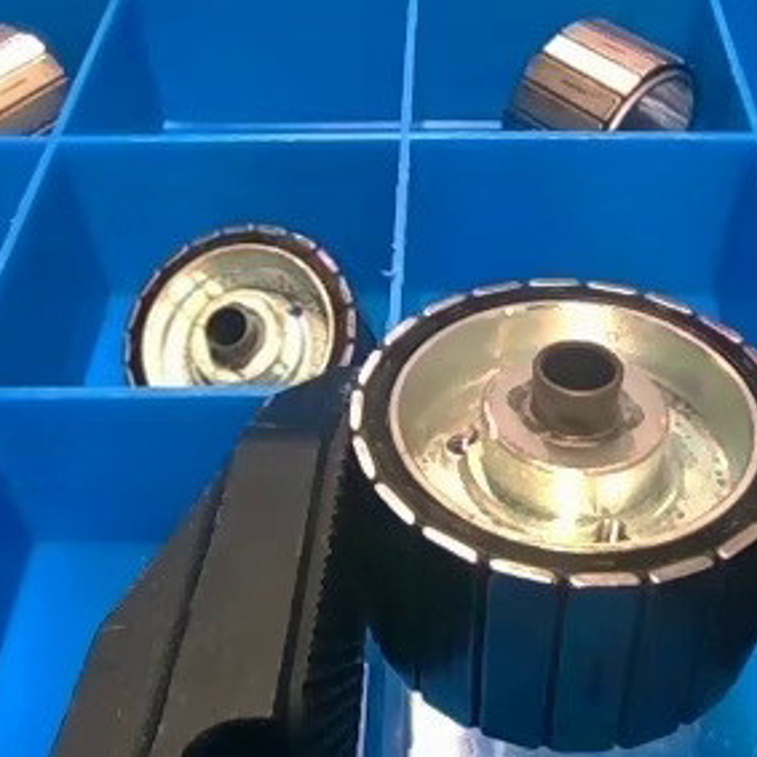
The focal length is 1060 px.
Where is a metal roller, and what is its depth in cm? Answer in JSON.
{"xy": [581, 453], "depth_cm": 7.8}
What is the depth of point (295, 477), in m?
0.08
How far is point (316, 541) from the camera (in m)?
0.07
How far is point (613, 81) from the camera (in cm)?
18.7
